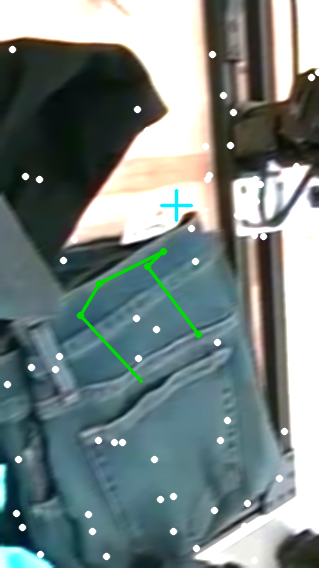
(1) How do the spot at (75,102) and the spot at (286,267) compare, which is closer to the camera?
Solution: The spot at (75,102).
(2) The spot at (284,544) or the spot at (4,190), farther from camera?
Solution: The spot at (284,544).
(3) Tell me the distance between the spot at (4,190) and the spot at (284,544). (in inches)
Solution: Approximately 70.8 inches.
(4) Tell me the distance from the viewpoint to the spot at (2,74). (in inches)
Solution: Approximately 16.3 inches.
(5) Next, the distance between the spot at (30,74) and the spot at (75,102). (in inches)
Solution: Approximately 1.5 inches.
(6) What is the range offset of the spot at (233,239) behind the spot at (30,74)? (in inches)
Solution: Approximately 5.9 inches.
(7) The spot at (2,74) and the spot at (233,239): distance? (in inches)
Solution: Approximately 9.8 inches.
